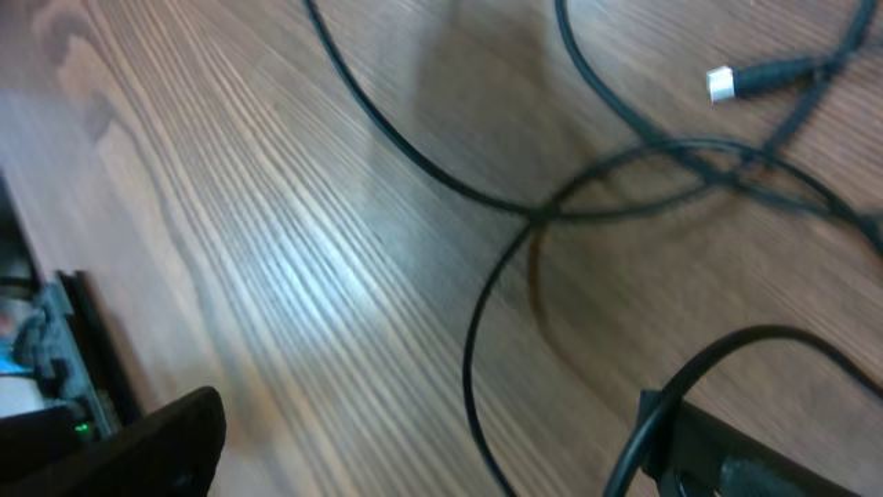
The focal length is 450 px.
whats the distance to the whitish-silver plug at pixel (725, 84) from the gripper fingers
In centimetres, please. about 15.1 cm
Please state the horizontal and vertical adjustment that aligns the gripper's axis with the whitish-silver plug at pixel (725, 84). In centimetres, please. 10.1 cm to the right; 5.8 cm up
